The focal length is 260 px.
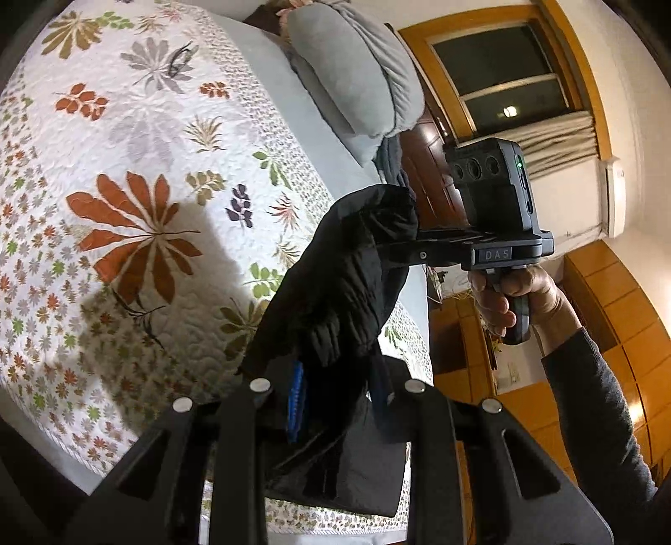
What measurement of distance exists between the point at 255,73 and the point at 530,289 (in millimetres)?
816

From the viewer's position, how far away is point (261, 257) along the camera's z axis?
0.42 meters

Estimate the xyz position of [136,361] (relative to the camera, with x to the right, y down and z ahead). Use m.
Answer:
(-0.189, 0.080, 0.178)

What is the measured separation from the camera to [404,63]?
2.686 ft

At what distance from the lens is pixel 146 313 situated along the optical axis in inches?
8.15

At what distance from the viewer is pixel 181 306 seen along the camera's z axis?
0.820 feet

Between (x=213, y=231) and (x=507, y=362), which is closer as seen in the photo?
(x=213, y=231)

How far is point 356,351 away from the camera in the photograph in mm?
108

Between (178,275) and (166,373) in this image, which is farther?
(178,275)

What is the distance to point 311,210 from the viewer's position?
0.64 metres

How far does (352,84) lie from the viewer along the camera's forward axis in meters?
0.82

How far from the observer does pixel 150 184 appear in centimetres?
24.1

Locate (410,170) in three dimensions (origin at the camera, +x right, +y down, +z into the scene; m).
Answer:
(0.545, -0.793, 1.777)

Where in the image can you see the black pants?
[336, 294]

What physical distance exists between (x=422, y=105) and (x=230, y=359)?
1.31 m

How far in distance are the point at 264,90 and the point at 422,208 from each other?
1612 mm

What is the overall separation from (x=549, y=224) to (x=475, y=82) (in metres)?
1.46

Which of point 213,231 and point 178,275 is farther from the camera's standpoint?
point 213,231
